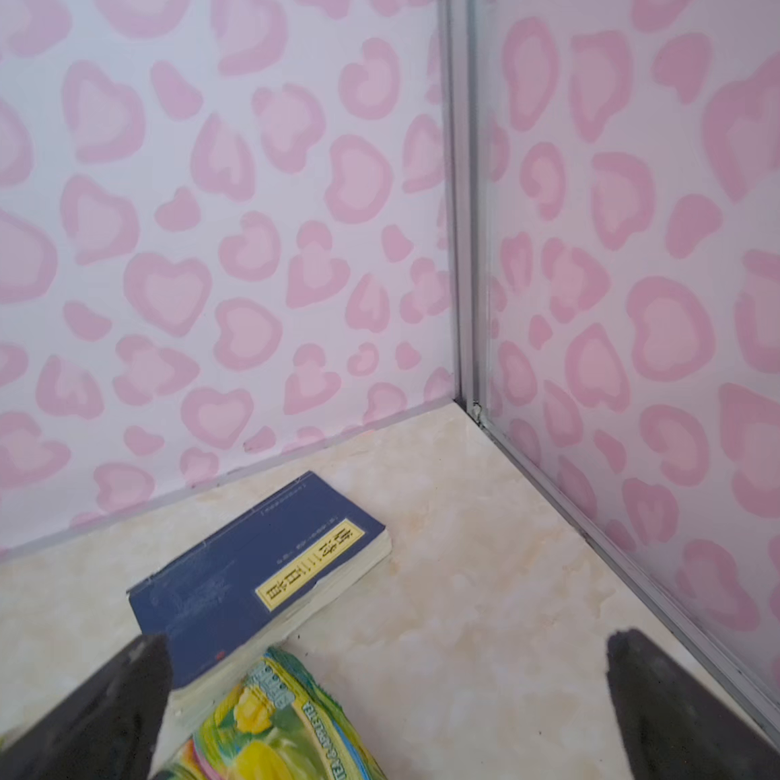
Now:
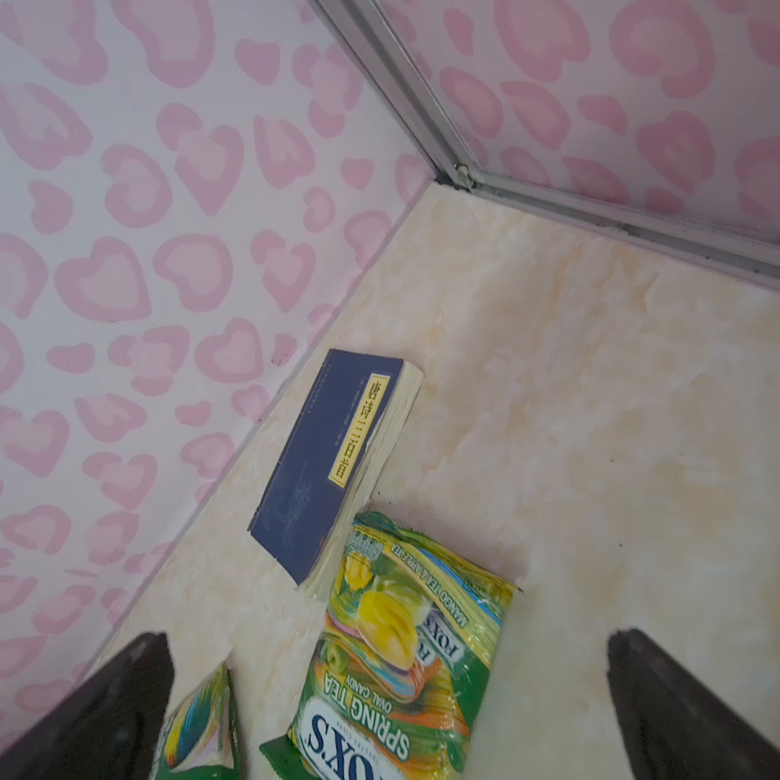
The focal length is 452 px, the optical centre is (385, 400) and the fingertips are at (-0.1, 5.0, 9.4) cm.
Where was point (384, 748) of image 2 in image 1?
out of view
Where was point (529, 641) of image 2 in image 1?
out of view
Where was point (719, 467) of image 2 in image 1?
out of view
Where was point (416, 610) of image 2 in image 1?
out of view
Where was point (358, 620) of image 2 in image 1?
[231, 770]
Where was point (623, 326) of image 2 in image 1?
[578, 616]
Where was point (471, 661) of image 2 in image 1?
out of view
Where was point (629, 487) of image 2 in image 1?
[548, 768]
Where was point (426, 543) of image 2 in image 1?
[340, 719]
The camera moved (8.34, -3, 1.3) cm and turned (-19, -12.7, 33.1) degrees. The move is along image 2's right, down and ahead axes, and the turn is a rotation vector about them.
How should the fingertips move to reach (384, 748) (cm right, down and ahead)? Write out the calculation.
Same point in image 1: out of view, so can't triangulate
Estimated depth: about 24.9 cm
Right of the camera: about -0.1 cm
Down from the camera: about 18.0 cm
From the fingertips = (right, down, depth) - fingertips = (-0.1, 18.0, 24.9) - (-0.1, 5.0, 9.4) = (0.0, 13.0, 15.5) cm
Between the fingers? no
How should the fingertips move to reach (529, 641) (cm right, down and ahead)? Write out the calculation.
Same point in image 1: out of view, so can't triangulate
Estimated depth: about 24.7 cm
Right of the camera: about 7.9 cm
Down from the camera: about 12.4 cm
From the fingertips = (right, down, depth) - fingertips = (7.9, 12.4, 24.7) - (-0.1, 5.0, 9.4) = (8.0, 7.4, 15.3) cm
Between the fingers? no
